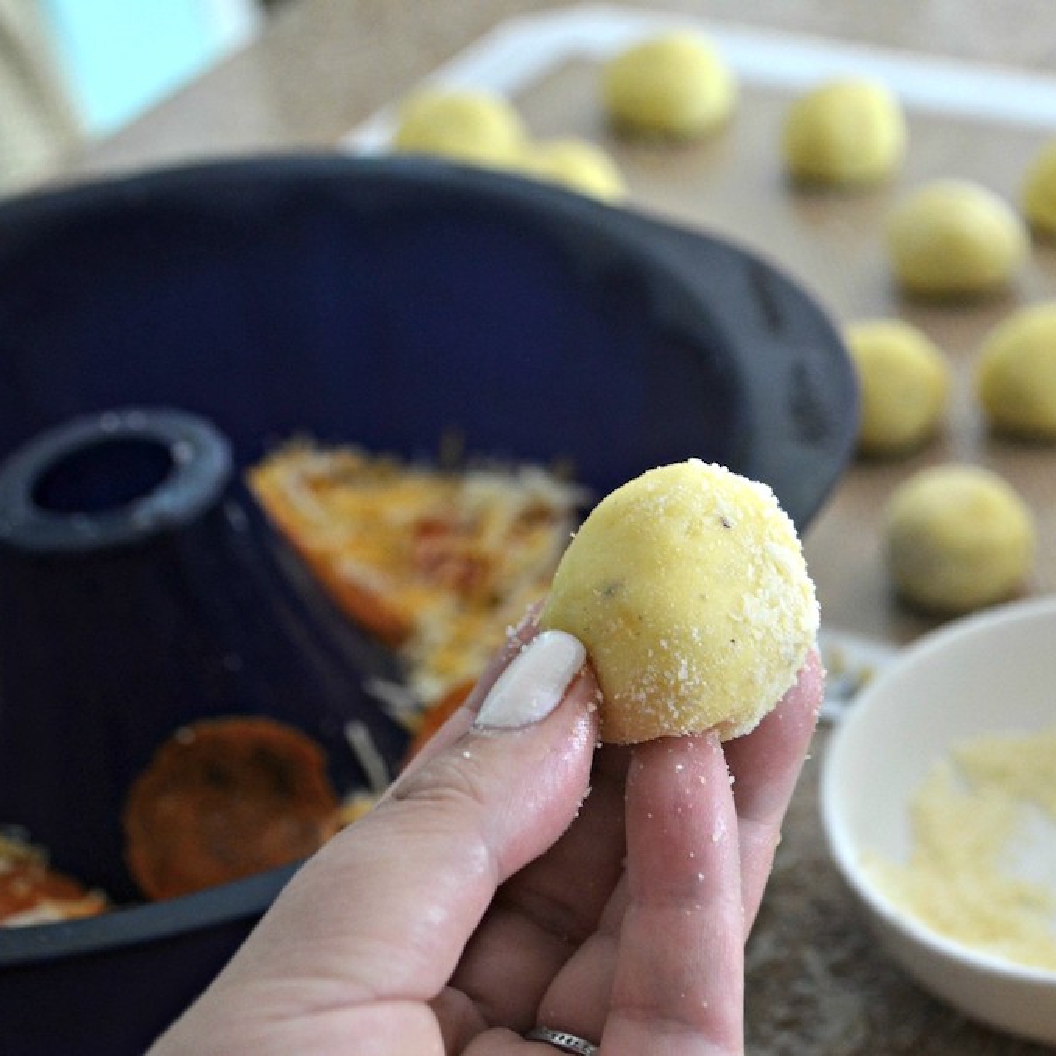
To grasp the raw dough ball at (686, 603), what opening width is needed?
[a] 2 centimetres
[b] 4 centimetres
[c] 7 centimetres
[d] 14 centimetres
b
